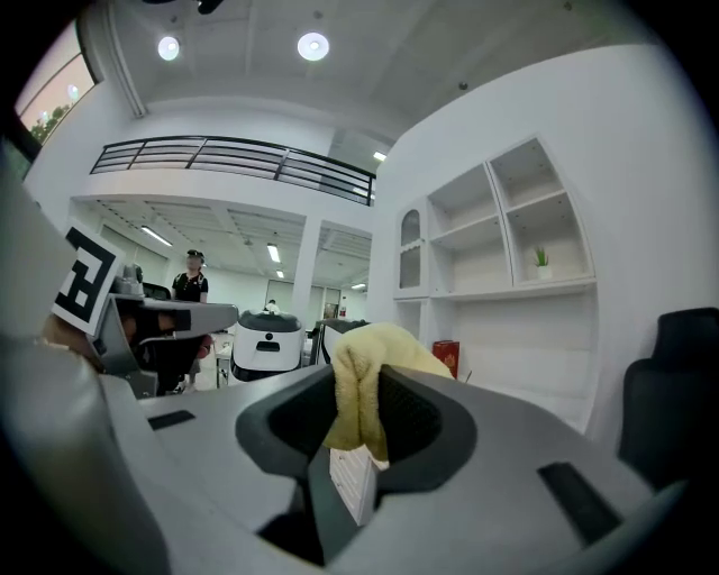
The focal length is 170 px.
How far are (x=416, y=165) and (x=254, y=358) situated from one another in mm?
2286

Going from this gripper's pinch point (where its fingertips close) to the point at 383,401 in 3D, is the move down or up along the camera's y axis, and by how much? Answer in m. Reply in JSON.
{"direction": "down", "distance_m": 0.022}

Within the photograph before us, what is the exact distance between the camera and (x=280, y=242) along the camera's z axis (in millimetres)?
3523

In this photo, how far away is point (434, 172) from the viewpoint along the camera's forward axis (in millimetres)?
1278

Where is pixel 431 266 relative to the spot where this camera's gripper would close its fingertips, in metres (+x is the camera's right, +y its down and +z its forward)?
(0.398, -0.141, 0.766)

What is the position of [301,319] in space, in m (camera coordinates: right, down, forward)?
(-0.679, 0.429, 1.906)

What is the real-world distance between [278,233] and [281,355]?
2745mm

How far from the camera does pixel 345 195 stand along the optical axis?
2701 millimetres

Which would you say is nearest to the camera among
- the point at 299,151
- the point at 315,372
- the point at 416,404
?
the point at 416,404

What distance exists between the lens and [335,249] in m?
3.568

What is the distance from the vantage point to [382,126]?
9.081ft

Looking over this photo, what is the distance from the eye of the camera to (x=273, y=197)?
1999 mm

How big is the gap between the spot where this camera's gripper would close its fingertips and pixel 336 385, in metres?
0.017

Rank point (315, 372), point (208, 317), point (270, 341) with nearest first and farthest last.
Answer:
point (315, 372) < point (208, 317) < point (270, 341)

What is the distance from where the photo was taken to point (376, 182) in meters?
2.592

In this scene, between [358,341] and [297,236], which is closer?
[358,341]

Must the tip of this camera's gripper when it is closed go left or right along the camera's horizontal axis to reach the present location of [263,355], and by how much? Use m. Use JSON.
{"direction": "left", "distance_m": 0.669}

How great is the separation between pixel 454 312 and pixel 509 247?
1.673ft

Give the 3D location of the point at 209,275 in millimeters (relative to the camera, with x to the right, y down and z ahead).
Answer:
(-5086, -244, 4648)

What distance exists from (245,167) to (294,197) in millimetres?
1110

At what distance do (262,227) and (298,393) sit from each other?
11.651 feet

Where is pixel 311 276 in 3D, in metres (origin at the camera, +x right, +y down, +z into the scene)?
(-0.589, -0.075, 2.041)

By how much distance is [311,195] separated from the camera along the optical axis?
2.194 metres

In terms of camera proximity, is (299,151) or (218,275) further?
(218,275)

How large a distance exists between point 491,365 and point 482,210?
2.820 ft

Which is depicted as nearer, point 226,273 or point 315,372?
point 315,372

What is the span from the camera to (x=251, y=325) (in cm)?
104.6
